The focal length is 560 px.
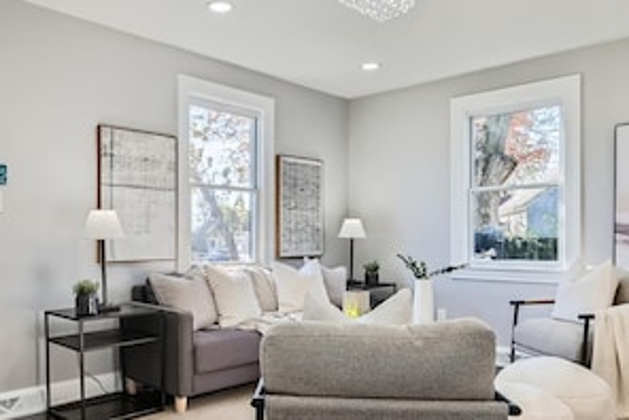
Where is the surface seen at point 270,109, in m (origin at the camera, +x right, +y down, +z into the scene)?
(-0.42, -0.90, 5.10)

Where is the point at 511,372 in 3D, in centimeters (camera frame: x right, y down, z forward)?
(100, 84, 294)

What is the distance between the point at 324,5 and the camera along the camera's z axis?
3.61 m

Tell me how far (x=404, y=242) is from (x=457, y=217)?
0.60 m

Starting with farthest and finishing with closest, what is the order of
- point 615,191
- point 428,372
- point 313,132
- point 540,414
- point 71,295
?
1. point 313,132
2. point 615,191
3. point 71,295
4. point 540,414
5. point 428,372

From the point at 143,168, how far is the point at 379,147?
2.58 metres

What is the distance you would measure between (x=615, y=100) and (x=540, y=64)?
2.14 feet

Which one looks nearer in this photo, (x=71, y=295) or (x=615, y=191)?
(x=71, y=295)

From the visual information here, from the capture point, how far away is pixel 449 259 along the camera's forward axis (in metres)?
5.22

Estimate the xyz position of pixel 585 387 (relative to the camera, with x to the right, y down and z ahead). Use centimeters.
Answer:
(129, 86, 279)

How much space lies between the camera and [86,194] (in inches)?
146

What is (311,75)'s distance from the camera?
5.11m

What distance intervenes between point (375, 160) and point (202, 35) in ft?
7.77

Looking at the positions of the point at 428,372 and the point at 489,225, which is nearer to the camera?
the point at 428,372

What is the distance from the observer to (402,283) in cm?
559

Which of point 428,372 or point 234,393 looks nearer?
point 428,372

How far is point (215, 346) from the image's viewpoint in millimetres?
3580

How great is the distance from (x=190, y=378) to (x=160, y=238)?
116 cm

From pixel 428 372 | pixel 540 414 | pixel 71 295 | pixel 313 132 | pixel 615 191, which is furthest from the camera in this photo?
pixel 313 132

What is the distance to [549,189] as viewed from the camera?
4.77 meters

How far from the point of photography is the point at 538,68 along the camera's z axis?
4777mm

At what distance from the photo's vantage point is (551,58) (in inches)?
186

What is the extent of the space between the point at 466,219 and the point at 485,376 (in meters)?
3.75
